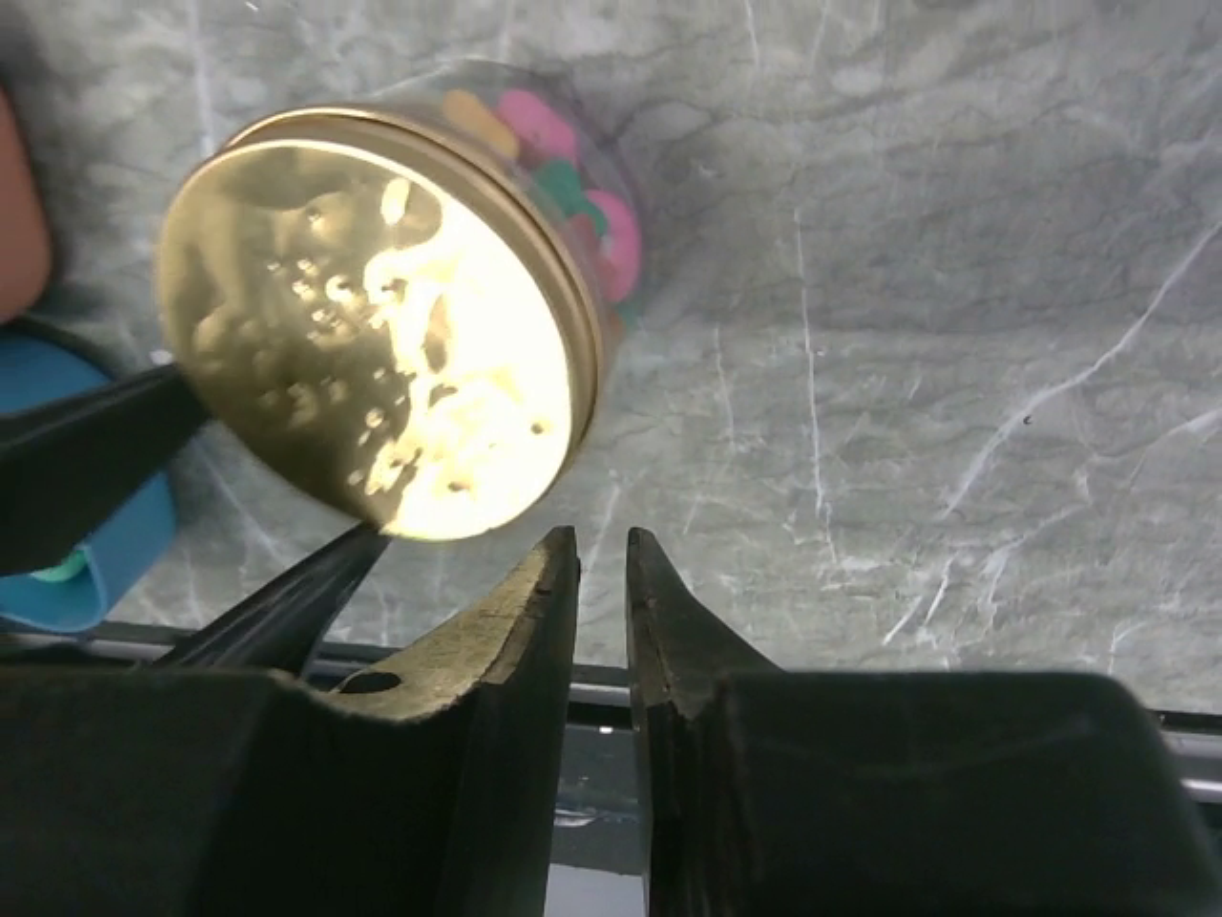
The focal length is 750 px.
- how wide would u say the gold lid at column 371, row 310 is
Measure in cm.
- Just about 7.7 cm.
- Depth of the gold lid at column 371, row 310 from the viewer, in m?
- Depth: 0.129 m.
